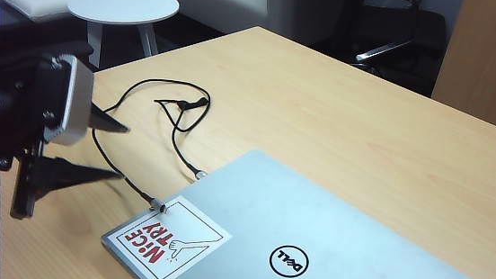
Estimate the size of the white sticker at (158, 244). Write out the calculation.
Physical span ≈ 8.9 cm
Edges: (133, 263), (203, 213)
Span in the image = sqrt((203 - 133)^2 + (263 - 213)^2) = 86 px
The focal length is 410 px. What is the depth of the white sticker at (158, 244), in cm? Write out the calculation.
Depth = focal length * physical span / span in the image = 410 * 8.9 / 86 = 42.4 cm
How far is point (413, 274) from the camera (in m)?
0.418
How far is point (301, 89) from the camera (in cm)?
75.9
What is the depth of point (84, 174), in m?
0.411
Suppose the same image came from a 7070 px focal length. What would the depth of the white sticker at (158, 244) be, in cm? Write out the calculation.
Depth = focal length * physical span / span in the image = 7070 * 8.9 / 86 = 731.7 cm
